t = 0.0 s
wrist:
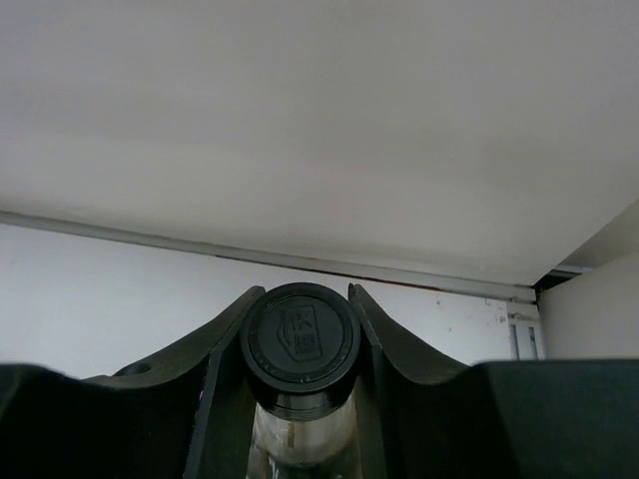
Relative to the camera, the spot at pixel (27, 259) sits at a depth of 63.6 centimetres.
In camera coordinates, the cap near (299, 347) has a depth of 10.4 centimetres.
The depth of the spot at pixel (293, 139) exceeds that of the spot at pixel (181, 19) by 10.6 centimetres.
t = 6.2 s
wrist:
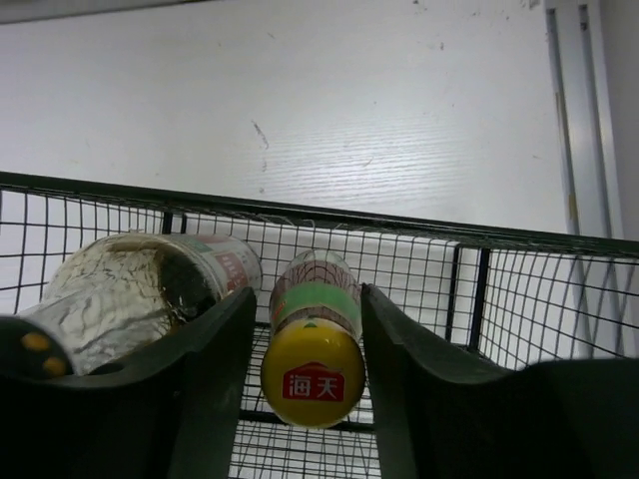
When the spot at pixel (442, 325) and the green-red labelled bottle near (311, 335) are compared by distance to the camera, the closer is the green-red labelled bottle near (311, 335).
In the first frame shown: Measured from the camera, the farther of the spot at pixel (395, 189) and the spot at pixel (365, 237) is the spot at pixel (365, 237).
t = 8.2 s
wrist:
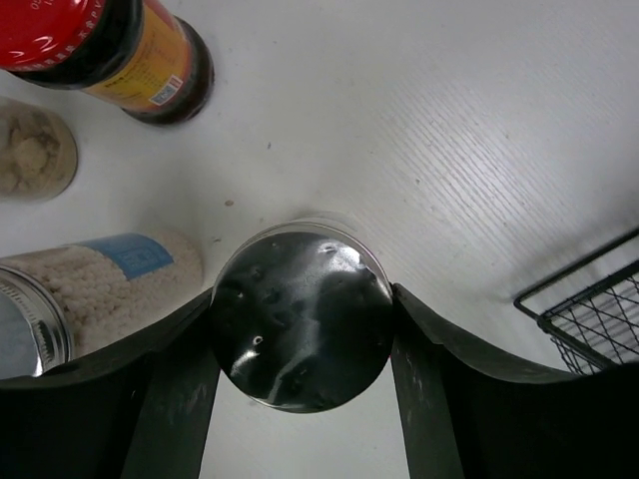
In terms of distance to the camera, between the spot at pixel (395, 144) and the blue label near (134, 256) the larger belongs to the spot at pixel (395, 144).
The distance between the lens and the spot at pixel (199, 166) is 26.1 centimetres.
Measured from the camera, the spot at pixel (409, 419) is 11.5 centimetres away.
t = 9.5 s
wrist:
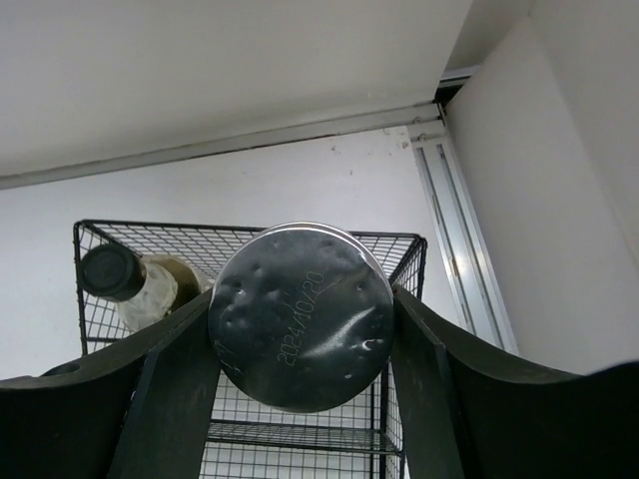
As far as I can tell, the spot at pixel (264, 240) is 12.0 centimetres from the camera.
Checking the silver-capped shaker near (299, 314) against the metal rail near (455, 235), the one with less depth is the silver-capped shaker.
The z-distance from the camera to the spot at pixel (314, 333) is 11.7 centimetres.
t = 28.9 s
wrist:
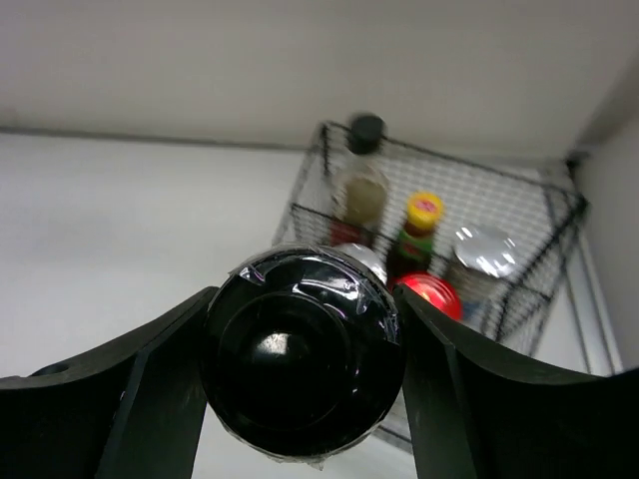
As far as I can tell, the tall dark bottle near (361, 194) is 37.8 centimetres from the camera.
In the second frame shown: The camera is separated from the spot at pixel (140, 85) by 34.1 centimetres.
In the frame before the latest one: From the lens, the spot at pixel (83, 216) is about 53.8 centimetres away.
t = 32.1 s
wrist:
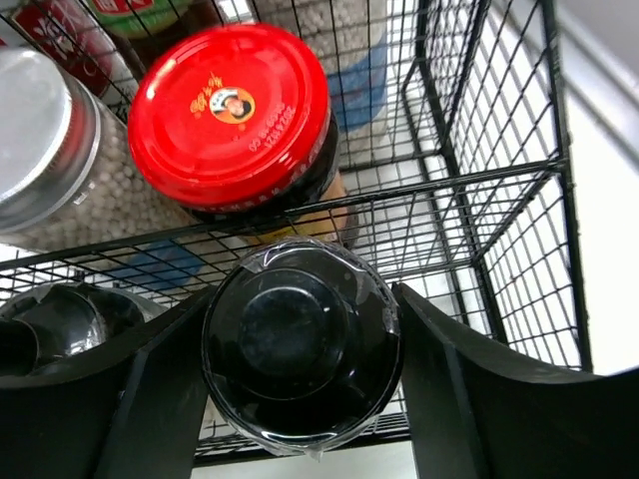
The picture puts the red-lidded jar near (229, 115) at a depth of 11.6 centimetres.
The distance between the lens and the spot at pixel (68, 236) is 12.9 centimetres.
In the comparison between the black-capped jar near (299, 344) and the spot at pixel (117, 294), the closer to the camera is the black-capped jar near (299, 344).
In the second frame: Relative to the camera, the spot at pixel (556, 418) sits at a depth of 3.2 centimetres.
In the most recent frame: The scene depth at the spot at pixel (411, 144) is 28.8 centimetres.
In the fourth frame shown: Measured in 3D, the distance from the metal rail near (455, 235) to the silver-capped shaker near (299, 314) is 46.5 centimetres.
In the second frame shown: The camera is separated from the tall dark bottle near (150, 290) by 12.8 centimetres.
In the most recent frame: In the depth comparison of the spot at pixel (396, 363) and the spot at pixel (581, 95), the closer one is the spot at pixel (396, 363).
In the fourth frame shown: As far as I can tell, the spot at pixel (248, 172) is 55.6 centimetres from the camera.
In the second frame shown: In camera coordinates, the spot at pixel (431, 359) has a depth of 7.9 centimetres.
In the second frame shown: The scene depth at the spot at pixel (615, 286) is 36.6 centimetres.
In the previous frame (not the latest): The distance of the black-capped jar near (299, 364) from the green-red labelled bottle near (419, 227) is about 26.9 centimetres.
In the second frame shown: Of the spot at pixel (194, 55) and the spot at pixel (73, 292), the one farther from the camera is the spot at pixel (194, 55).
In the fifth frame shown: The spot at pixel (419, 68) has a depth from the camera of 56.6 centimetres.
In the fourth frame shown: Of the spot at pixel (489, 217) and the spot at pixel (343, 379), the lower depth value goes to the spot at pixel (343, 379).
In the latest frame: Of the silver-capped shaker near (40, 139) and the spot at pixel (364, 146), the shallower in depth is the silver-capped shaker near (40, 139).
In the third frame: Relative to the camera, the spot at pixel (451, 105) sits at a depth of 25.0 centimetres.
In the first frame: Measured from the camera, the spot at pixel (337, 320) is 10.9 centimetres away.
